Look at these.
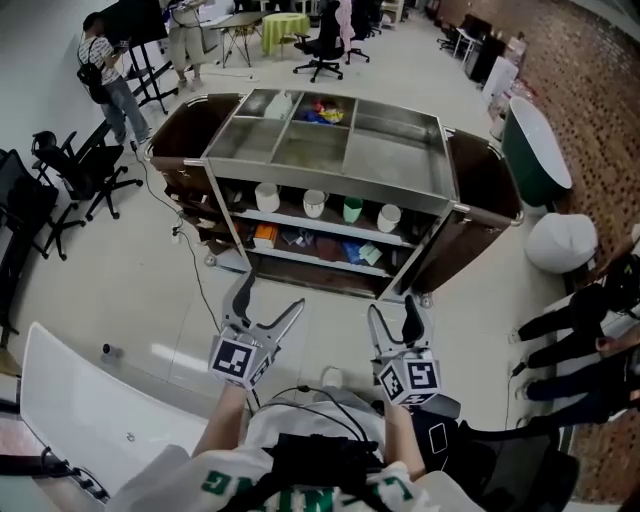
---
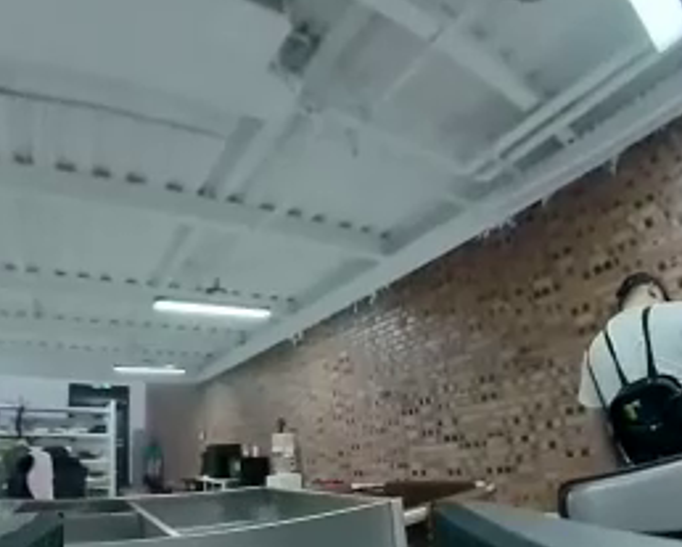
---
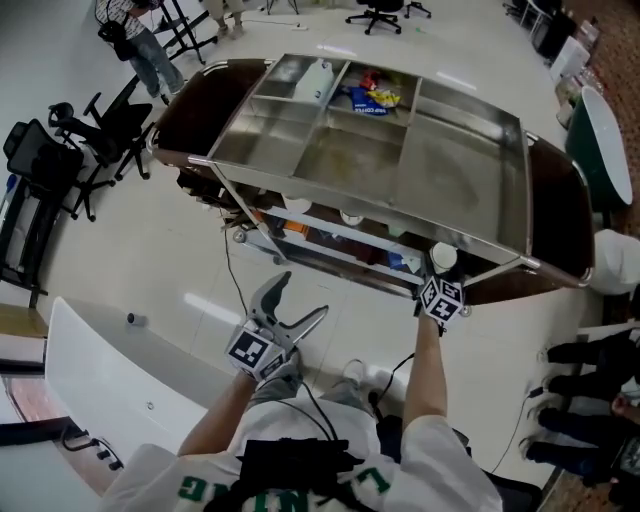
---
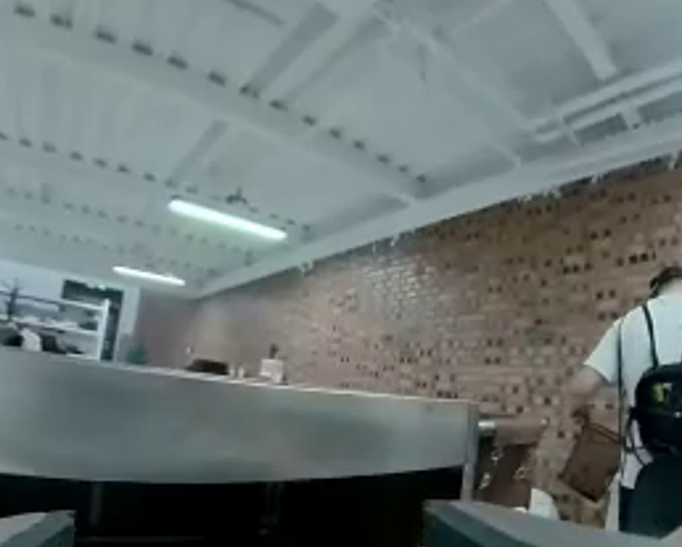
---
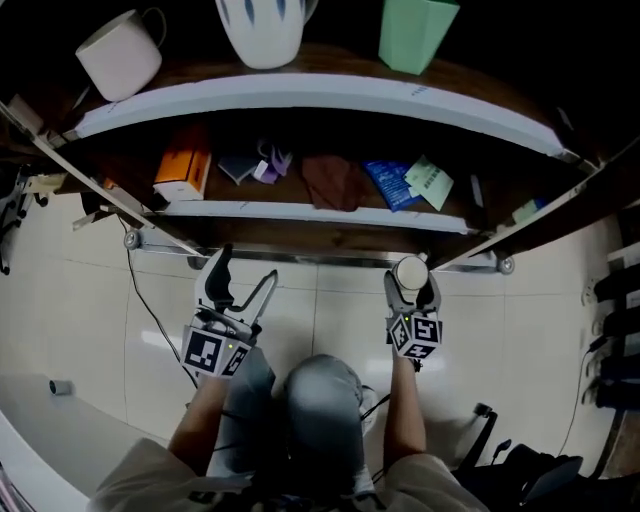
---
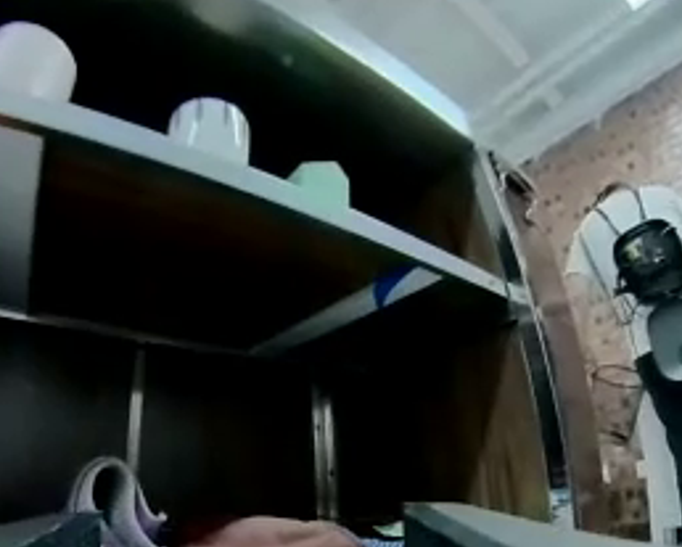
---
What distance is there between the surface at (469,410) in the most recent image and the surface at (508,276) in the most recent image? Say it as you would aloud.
twenty centimetres

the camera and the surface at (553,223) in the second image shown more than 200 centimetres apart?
yes

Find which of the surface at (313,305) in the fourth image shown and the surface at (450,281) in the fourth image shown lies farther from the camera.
the surface at (313,305) in the fourth image shown

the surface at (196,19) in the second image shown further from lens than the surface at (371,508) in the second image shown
yes

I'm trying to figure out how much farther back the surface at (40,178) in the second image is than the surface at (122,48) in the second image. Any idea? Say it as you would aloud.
eighty-one centimetres

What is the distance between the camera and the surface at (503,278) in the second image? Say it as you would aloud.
two hundred ninety-four centimetres

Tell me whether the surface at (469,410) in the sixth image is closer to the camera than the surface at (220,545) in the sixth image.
no

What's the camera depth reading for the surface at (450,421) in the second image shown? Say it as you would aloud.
three hundred three centimetres

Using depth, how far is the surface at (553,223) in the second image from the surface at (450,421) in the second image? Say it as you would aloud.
one hundred sixty-four centimetres

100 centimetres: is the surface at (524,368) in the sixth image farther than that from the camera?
no

